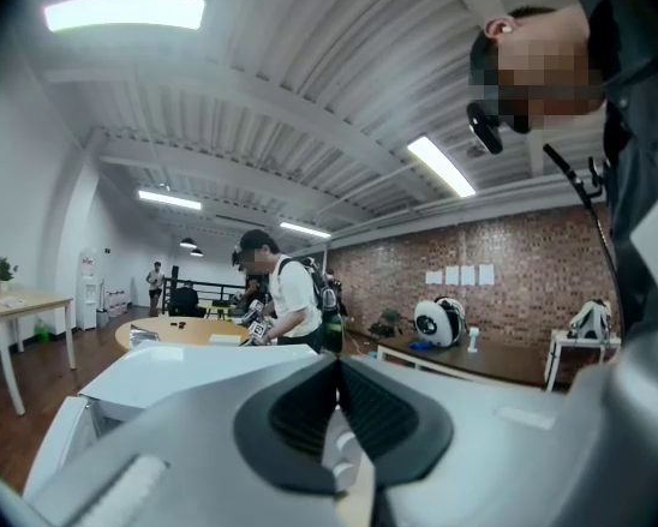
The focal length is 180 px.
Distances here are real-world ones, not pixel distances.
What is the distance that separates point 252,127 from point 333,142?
103.0 cm

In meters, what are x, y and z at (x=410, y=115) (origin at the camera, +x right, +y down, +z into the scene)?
(0.822, -1.521, 1.476)

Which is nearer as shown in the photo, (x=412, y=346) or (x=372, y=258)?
(x=412, y=346)

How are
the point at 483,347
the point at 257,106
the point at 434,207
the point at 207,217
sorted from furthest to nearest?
the point at 207,217, the point at 434,207, the point at 257,106, the point at 483,347

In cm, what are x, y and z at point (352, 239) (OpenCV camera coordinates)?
(60.7, -62.8, 467.3)

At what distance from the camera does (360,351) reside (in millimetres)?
2937

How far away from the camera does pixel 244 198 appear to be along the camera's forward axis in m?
3.700

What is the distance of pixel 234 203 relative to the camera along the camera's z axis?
12.917 feet

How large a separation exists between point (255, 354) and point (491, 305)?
114.61 inches

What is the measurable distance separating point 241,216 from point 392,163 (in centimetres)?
350.3

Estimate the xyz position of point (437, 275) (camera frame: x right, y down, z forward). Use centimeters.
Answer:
(180.3, 19.3, 274.6)

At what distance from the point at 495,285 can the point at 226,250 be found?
551.9 centimetres

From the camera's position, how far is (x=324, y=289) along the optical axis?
1241 millimetres

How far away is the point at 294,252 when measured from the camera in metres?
5.080

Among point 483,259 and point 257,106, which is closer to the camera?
point 257,106

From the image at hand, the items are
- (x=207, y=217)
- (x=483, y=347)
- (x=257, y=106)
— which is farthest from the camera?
(x=207, y=217)

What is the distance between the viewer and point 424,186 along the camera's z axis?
252.8 centimetres

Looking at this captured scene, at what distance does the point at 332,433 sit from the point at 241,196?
422.1cm

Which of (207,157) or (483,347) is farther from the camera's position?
(207,157)

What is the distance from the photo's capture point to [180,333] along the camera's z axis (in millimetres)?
1013

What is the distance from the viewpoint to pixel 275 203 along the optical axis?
3.889 m

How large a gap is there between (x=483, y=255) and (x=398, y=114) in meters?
2.181

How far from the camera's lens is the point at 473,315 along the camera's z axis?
2.155m
